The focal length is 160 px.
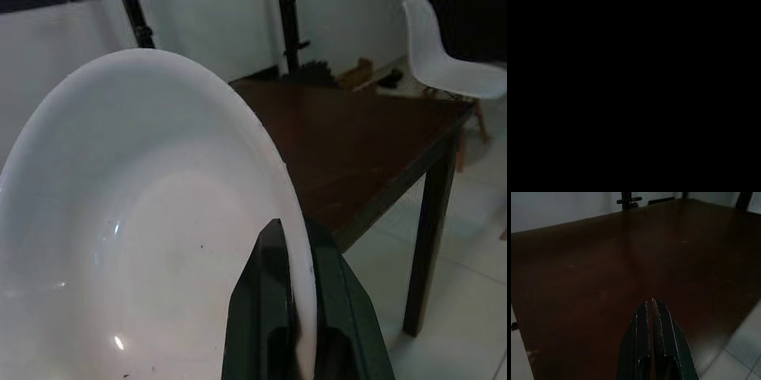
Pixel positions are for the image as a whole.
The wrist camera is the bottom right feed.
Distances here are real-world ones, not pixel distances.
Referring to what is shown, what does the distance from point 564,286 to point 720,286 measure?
28.7cm

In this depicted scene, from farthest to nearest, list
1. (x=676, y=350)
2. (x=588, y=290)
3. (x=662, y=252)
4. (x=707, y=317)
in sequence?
(x=662, y=252) → (x=588, y=290) → (x=707, y=317) → (x=676, y=350)

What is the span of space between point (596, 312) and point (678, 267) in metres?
0.19

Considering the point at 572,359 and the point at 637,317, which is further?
the point at 572,359

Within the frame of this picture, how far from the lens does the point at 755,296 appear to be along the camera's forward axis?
0.27 meters

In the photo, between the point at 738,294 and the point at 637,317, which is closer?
the point at 637,317

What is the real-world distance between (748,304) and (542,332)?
0.32 metres

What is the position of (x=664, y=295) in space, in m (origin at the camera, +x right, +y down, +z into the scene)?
(0.044, 0.014, 0.270)

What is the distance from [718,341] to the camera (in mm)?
210

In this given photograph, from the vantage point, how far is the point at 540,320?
0.24m

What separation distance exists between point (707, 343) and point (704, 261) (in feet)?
0.68

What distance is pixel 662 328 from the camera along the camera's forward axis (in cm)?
7.7

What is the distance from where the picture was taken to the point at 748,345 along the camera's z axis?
0.21 metres

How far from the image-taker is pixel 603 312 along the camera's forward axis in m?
0.24

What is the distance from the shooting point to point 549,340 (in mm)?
214

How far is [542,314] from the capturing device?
0.25m

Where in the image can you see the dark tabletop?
[628, 254]

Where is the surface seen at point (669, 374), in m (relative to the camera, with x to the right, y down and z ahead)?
(0.012, 0.034, 0.063)
